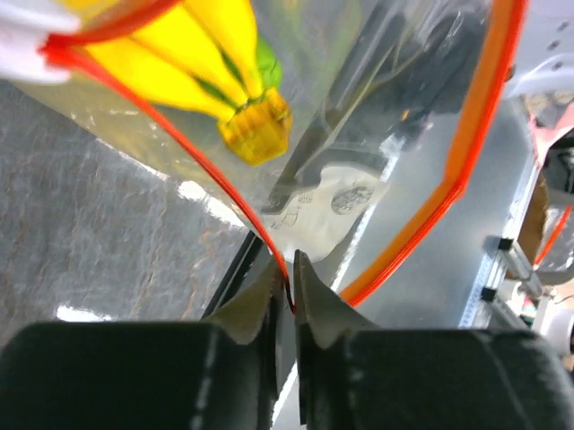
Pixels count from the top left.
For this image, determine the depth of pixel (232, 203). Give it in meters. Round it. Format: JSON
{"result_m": 0.34}
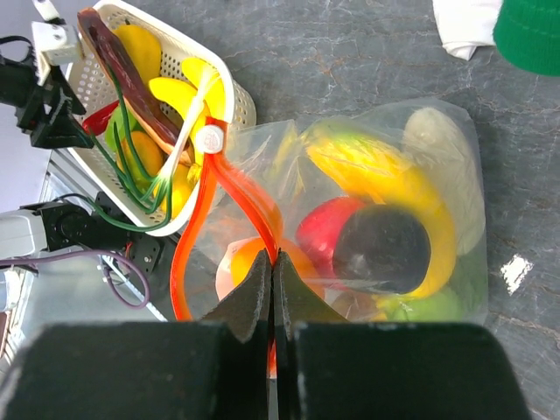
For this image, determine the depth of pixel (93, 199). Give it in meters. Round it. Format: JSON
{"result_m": 0.66}
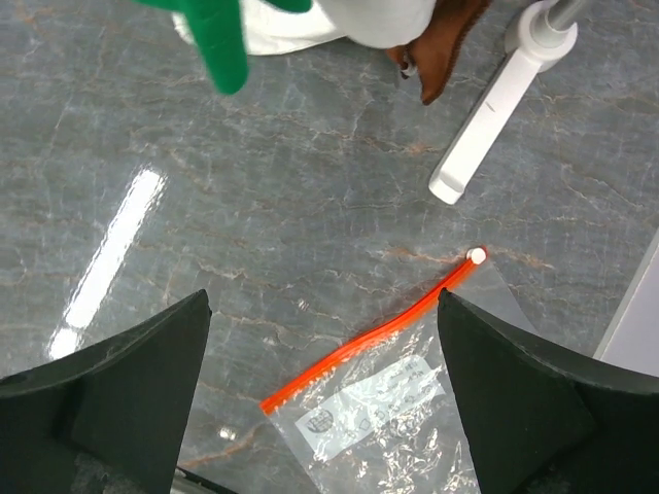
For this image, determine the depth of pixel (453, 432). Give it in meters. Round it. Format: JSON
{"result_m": 0.40}
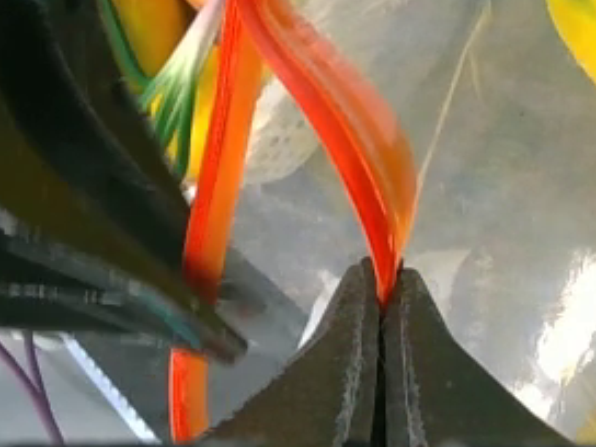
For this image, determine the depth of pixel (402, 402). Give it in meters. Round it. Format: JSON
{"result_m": 0.09}
